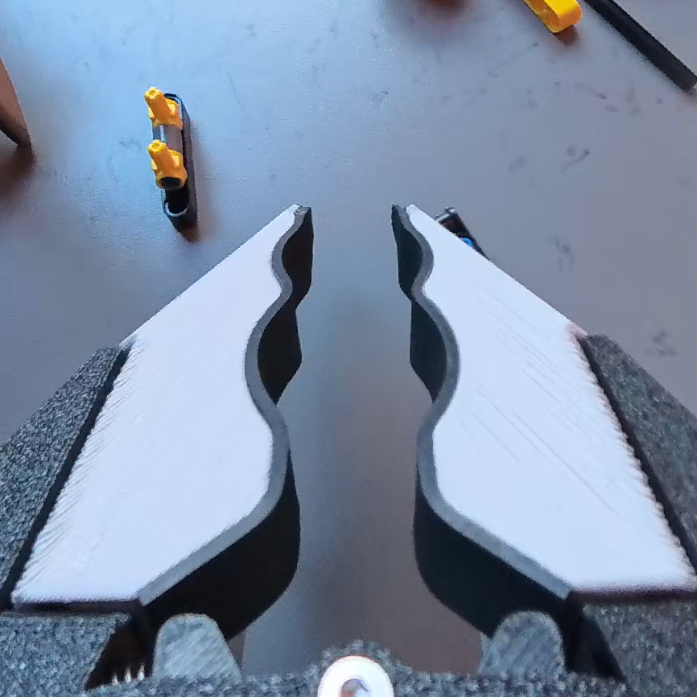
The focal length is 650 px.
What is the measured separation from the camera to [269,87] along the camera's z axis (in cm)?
18.7

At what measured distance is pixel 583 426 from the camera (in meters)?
0.08

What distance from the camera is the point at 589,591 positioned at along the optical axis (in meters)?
0.07

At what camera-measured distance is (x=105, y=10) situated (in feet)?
0.64

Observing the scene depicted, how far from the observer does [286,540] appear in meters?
0.08

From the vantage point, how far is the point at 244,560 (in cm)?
7.2

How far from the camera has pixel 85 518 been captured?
0.239 feet

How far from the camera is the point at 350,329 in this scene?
0.554 feet
